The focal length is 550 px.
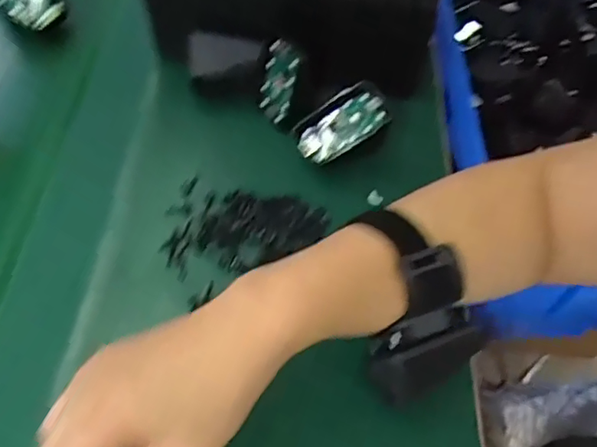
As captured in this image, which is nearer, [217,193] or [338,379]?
[338,379]

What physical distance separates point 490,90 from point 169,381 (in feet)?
1.89

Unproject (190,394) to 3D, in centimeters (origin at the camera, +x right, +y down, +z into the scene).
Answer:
(-4.4, 7.0, 22.4)

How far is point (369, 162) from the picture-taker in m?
0.42

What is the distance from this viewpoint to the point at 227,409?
0.750 feet

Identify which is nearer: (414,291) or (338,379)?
(414,291)

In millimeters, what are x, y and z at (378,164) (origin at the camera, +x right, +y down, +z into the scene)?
(62, -45, 423)

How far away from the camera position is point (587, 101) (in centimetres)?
62.9

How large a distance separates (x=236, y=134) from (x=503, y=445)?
0.31 meters

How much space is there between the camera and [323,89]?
504 millimetres

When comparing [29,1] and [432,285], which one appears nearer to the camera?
[432,285]

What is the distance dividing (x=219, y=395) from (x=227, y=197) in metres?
0.19

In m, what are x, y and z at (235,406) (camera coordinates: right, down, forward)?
(-0.026, 0.077, 0.230)

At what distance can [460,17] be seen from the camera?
28.31 inches

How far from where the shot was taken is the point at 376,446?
0.31 meters

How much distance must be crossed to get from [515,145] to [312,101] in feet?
0.91

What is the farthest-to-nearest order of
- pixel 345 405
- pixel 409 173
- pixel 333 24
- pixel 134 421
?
pixel 333 24, pixel 409 173, pixel 345 405, pixel 134 421

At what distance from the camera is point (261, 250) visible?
0.37 metres

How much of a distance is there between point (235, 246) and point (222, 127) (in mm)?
105

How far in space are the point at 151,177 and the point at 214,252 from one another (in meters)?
0.09

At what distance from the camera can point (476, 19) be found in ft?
2.29

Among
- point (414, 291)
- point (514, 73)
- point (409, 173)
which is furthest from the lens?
point (514, 73)

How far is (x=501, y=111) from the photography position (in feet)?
2.12
